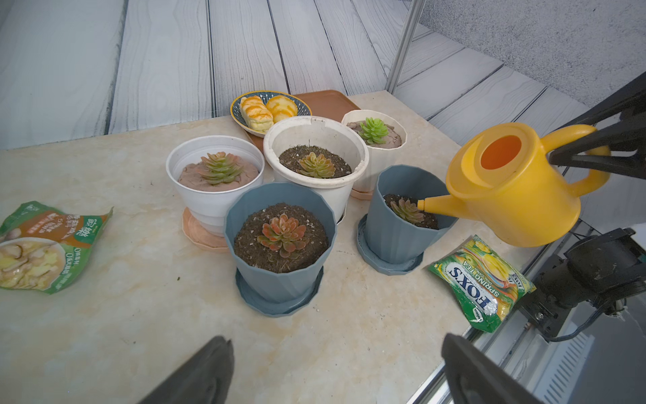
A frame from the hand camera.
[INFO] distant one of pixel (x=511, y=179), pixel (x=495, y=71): pixel (x=495, y=71)
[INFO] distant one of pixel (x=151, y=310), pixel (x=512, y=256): pixel (x=512, y=256)
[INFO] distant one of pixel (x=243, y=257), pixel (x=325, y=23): pixel (x=325, y=23)
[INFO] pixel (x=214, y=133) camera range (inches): 21
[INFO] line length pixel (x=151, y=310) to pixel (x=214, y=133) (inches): 15
